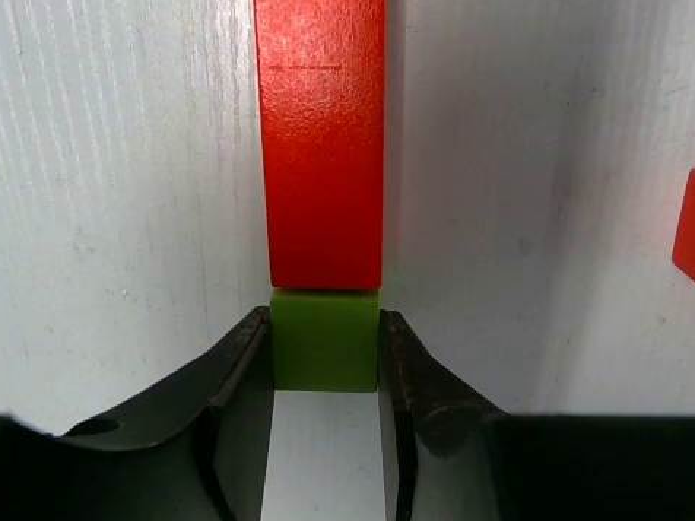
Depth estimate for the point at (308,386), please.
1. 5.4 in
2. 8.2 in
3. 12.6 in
1.
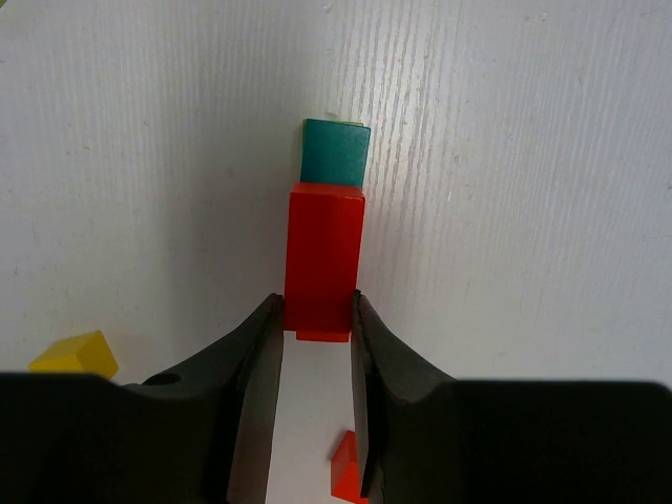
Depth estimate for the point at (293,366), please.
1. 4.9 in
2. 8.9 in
2.
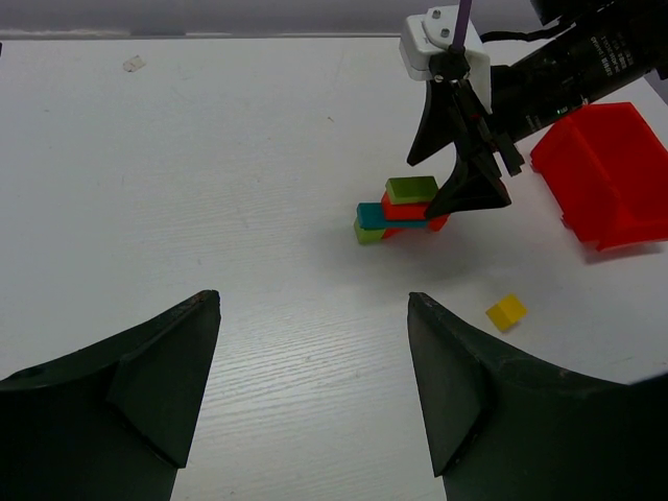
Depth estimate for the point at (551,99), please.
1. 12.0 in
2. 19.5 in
1.
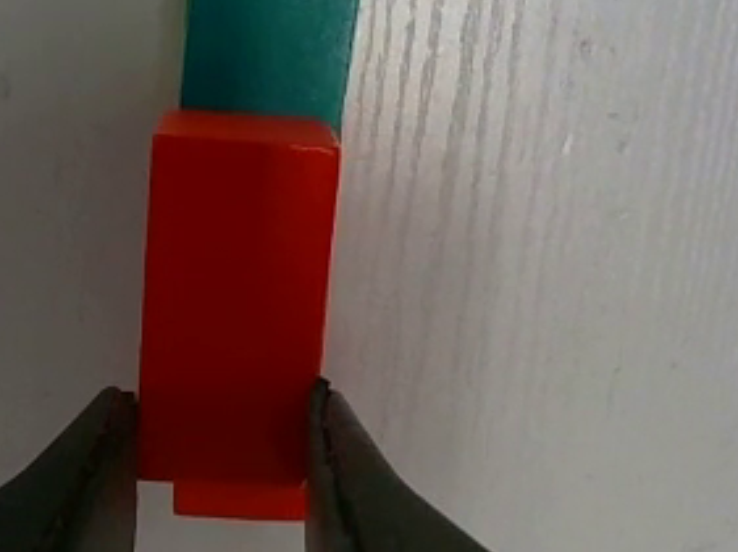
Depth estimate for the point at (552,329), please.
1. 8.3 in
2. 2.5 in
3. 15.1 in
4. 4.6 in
1.
